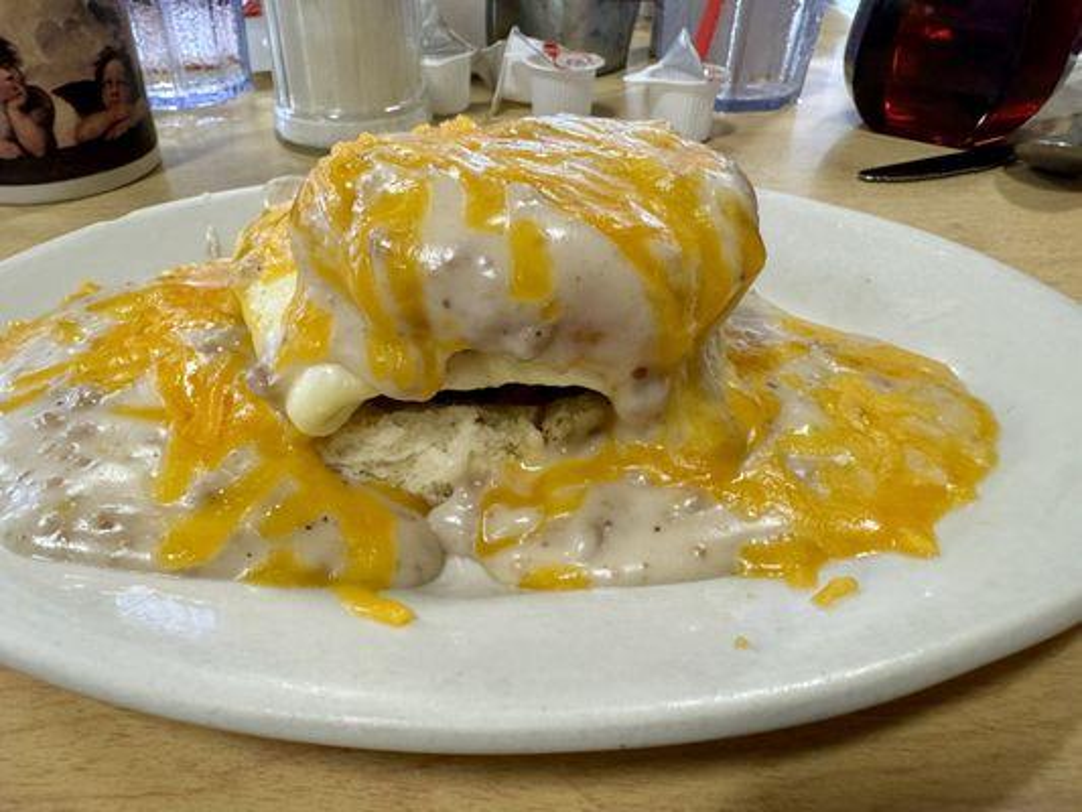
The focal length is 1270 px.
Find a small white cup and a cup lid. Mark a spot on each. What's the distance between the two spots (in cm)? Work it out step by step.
Small white cup: pixel (677, 102), depth ≈ 53.0 cm
Cup lid: pixel (567, 61), depth ≈ 54.9 cm
Gap across the image ≈ 5.1 cm
Depth gap = 54.9 - 53.0 = 1.9 cm
Total distance = √(gap across the image² + depth gap²) = √(5.1² + 1.9²) = 5.4 cm
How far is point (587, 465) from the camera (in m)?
0.345
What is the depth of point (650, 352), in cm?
33.6
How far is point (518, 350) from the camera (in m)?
0.334
